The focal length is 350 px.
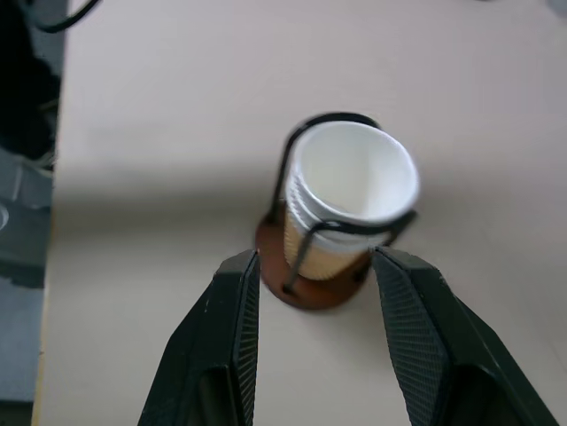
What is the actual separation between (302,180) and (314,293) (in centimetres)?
12.6

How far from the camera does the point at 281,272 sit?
0.952 ft

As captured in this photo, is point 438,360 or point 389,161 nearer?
point 438,360

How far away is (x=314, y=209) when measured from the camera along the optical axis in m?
0.195

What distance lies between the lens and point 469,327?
64 mm

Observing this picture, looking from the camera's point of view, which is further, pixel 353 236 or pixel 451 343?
pixel 353 236

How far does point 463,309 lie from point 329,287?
0.743ft

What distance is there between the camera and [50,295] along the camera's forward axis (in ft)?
0.883

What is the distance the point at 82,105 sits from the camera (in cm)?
35.9

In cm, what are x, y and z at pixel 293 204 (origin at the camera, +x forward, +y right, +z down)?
(21.0, 0.9, -0.5)

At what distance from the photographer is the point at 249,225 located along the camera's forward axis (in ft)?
1.048

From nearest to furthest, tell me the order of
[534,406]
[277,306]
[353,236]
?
[534,406] < [353,236] < [277,306]

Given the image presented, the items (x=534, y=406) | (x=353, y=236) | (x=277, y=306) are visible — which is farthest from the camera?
(x=277, y=306)

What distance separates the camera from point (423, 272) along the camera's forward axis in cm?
7.7

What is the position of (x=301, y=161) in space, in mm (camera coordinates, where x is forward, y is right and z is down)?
(203, 13, -30)

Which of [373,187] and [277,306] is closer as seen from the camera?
[373,187]

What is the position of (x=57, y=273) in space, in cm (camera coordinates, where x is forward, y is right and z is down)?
(27.7, -17.7, 4.9)

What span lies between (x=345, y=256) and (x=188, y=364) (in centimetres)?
18.0

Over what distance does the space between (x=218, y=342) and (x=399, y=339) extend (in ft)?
0.146

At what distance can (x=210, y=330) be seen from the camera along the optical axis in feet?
0.211

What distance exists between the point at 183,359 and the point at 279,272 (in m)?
0.231

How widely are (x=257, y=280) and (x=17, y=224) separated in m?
0.375

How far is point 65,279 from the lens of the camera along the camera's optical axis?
276mm
